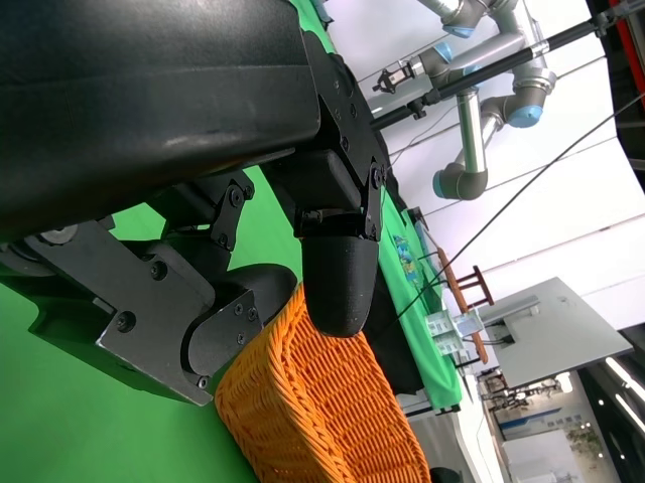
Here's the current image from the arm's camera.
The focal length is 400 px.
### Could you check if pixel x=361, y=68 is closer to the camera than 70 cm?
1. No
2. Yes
1. No

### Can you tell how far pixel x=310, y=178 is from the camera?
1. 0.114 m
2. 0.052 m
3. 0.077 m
1. 0.114 m

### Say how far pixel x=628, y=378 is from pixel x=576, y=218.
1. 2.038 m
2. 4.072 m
2. 4.072 m

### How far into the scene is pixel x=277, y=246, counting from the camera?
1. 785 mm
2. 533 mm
2. 533 mm

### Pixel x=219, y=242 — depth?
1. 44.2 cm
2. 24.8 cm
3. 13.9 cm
3. 13.9 cm

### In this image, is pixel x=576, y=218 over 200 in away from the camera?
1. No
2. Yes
1. No

